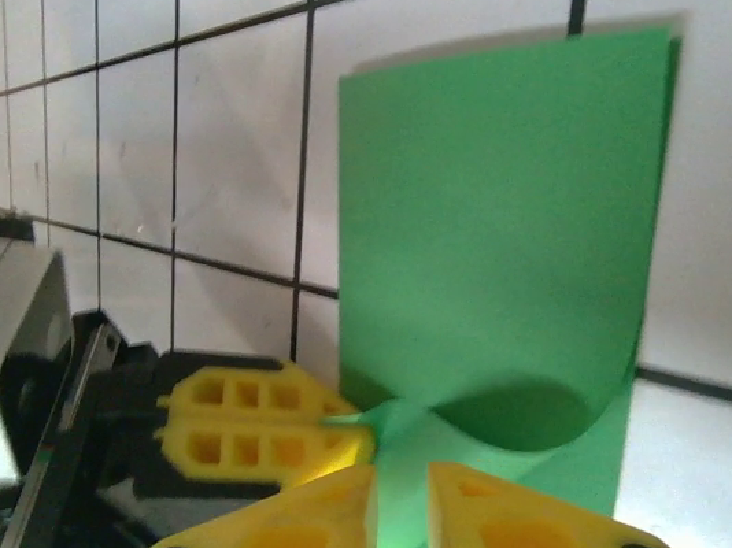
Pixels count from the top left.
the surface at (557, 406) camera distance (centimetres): 13.4
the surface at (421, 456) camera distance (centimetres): 15.7
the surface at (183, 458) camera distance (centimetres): 15.1
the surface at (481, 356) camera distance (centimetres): 15.0
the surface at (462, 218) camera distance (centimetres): 15.2
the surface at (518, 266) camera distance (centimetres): 14.0
